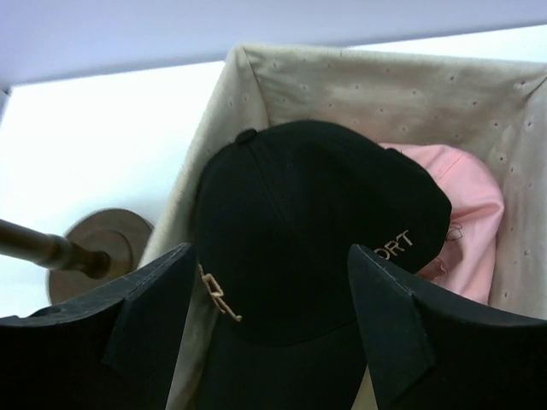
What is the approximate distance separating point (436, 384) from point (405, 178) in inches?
5.79

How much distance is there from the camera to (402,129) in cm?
32.4

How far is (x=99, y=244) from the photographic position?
1.385ft

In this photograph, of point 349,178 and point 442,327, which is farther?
point 349,178

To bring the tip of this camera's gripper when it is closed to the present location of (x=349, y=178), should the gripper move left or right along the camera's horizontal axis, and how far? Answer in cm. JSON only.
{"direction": "right", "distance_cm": 4.7}

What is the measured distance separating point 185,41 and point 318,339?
18.44 inches

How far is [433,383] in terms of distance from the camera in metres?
0.070

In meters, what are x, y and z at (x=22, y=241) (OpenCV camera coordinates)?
(-0.227, 0.034, 0.303)

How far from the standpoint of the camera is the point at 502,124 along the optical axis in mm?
267

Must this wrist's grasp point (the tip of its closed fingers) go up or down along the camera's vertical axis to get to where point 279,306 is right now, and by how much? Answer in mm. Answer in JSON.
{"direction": "down", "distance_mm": 42}

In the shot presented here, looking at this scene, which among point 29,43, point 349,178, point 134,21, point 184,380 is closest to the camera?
point 349,178

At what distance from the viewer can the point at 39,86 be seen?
585 millimetres

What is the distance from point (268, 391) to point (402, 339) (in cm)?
16.1

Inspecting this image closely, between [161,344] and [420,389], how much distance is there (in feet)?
0.252

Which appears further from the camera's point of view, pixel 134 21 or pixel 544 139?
pixel 134 21

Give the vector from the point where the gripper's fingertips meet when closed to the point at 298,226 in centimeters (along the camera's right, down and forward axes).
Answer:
(1.8, -0.6, 3.8)

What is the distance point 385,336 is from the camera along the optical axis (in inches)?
3.95

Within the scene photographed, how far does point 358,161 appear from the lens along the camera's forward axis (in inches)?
7.49

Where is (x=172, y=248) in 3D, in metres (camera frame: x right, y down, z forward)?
(-0.074, 0.033, 0.249)

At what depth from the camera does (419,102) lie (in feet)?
0.939

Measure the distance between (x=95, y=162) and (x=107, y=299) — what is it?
0.481 m

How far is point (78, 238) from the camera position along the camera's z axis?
1.424 ft

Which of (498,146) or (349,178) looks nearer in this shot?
(349,178)

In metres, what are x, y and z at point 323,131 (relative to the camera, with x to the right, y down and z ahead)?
(0.032, -0.045, 0.211)

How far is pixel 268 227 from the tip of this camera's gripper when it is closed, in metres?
0.043

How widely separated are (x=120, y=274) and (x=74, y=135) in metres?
0.264

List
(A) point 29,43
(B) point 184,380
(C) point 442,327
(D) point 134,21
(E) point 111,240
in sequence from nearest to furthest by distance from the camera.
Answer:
(C) point 442,327 → (B) point 184,380 → (E) point 111,240 → (D) point 134,21 → (A) point 29,43
